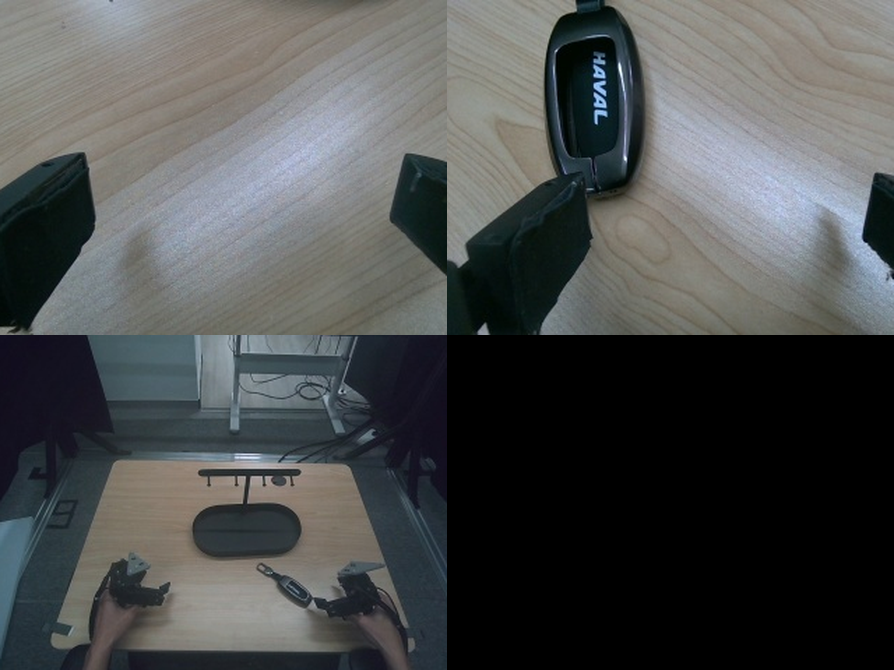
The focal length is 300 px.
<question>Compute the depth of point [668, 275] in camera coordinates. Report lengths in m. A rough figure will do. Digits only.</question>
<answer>0.11</answer>
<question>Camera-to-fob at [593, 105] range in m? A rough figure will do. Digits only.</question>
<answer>0.13</answer>
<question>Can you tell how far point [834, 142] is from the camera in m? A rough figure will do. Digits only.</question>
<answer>0.12</answer>
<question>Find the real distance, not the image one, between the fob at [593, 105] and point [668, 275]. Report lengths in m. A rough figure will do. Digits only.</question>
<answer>0.08</answer>
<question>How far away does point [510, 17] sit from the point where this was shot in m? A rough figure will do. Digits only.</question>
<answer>0.17</answer>
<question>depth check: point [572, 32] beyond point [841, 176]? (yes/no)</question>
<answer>Yes.</answer>
